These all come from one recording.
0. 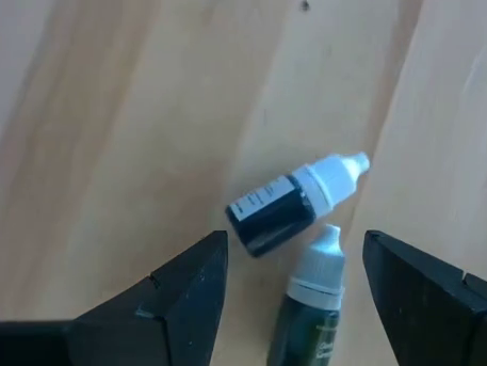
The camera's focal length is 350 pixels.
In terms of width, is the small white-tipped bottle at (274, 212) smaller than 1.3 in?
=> yes
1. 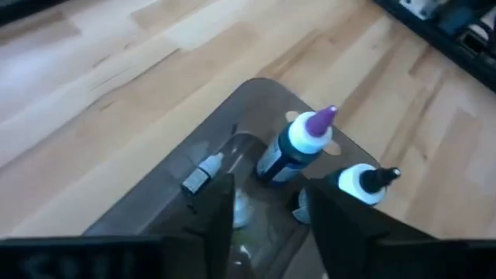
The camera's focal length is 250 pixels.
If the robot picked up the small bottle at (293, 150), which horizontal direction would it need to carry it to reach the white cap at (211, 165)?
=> left
